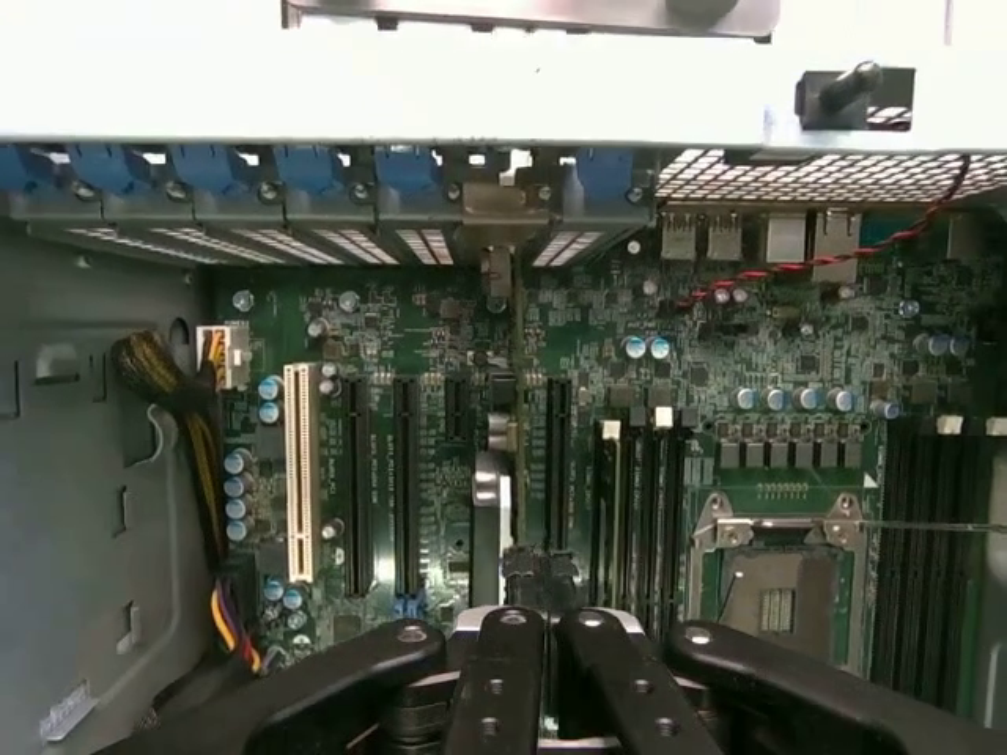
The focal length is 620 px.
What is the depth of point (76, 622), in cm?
17.1
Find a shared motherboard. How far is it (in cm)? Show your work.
Position in the image: (457, 439)
Edge pixels: (228, 442), (968, 466)
Apparent size = √((968 − 228)² + (466 − 442)²) = 740 px
Actual size ≈ 30.9 cm
Depth = focal length × actual size / apparent size = 620 × 30.9 / 740 = 25.9 cm
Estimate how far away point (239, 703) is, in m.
0.082
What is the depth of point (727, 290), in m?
0.243
